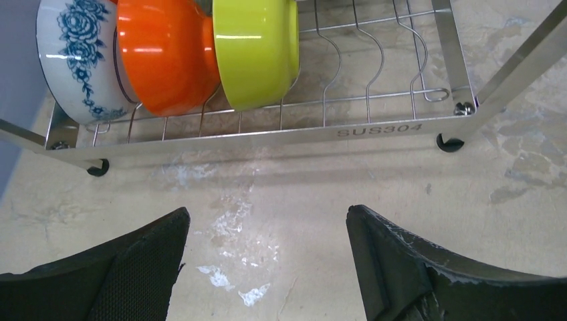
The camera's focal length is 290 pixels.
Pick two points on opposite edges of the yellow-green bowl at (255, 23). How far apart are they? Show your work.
Physical size ≈ 6.1 cm
Edge pixels: (216, 55), (298, 55)
Apparent size = 298 - 216 = 82 px
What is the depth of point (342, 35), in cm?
32.9
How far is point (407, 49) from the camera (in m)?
0.311
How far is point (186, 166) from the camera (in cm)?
31.5
